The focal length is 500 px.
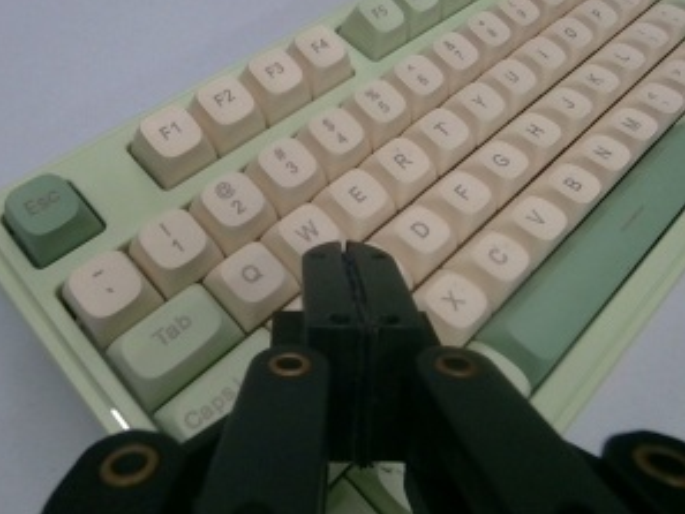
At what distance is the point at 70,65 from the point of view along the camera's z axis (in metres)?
0.192

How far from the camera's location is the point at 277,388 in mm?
65

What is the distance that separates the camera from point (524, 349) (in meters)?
0.125

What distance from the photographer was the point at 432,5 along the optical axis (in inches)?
7.10

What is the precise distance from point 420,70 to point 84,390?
0.134 meters

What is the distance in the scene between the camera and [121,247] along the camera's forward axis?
124 mm

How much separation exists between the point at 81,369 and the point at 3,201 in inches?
2.02

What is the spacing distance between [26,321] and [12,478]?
0.041m

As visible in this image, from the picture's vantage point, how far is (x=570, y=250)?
14.3 cm

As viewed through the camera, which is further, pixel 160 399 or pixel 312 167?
pixel 312 167

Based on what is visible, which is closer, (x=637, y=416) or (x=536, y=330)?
(x=536, y=330)

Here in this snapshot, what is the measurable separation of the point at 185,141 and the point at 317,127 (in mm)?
37

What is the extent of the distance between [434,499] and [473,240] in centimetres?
8.5

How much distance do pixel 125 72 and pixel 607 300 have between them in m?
0.188

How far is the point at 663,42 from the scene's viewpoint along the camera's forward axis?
196 millimetres

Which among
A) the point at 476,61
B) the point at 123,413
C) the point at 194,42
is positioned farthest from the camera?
the point at 194,42

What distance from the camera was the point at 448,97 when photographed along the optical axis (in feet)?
0.547

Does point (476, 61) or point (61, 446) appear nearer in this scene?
point (61, 446)

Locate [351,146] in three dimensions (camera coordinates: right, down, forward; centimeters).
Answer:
(0.2, -3.2, 14.4)

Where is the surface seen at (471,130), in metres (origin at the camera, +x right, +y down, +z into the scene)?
(0.040, -0.040, 0.161)

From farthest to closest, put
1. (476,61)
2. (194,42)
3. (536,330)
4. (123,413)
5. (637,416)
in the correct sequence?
(194,42) → (476,61) → (637,416) → (536,330) → (123,413)

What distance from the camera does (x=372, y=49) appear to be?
6.72 inches

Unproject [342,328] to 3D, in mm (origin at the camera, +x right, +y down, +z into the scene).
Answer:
(0, 11, 76)
